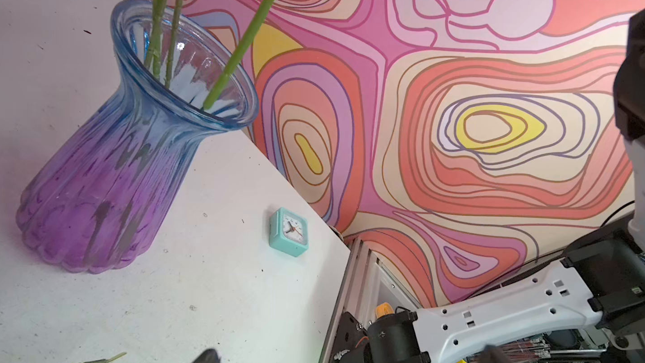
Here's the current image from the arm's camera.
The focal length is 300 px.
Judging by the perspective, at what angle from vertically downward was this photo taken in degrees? 62°
